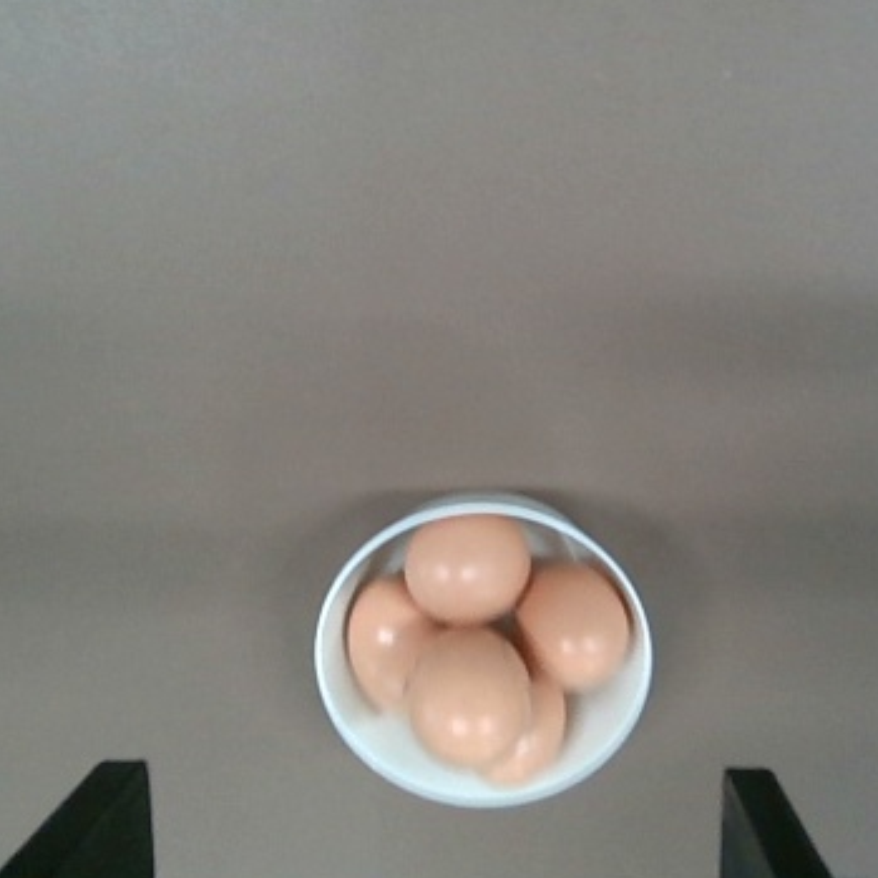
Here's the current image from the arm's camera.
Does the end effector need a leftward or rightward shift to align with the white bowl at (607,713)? Right
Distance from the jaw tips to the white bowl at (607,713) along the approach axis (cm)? 18.7 centimeters
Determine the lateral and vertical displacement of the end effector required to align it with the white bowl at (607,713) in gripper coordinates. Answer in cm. 4.9 centimeters to the right; 6.5 centimeters down
